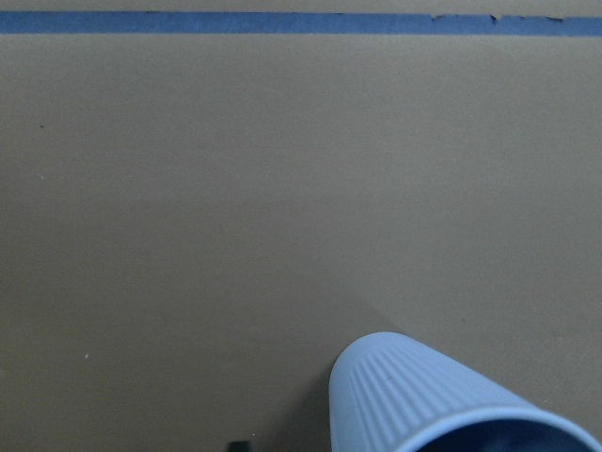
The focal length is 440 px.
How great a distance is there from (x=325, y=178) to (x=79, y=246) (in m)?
0.122

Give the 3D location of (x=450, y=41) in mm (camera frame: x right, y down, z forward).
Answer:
(74, -93, 217)

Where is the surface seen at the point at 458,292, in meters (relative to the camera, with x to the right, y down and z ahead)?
(0.081, 0.033, 0.225)

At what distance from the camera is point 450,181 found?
221mm

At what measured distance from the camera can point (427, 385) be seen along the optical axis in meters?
0.159

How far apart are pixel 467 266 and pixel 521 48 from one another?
0.373 ft

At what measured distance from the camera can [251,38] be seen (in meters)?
0.208

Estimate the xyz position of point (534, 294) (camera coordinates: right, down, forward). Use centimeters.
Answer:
(12.2, 3.4, 22.9)

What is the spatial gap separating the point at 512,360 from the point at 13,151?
0.267 metres

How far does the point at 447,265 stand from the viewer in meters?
0.224

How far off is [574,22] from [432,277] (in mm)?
149

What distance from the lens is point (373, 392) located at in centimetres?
16.2

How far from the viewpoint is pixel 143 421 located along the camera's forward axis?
0.214 meters

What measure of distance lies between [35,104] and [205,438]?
7.02 inches

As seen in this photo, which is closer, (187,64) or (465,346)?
(187,64)

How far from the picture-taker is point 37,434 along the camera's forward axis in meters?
0.210

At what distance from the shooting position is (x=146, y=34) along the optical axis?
0.203 metres

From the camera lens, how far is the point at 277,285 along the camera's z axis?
0.216m

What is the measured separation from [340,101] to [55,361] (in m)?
0.185
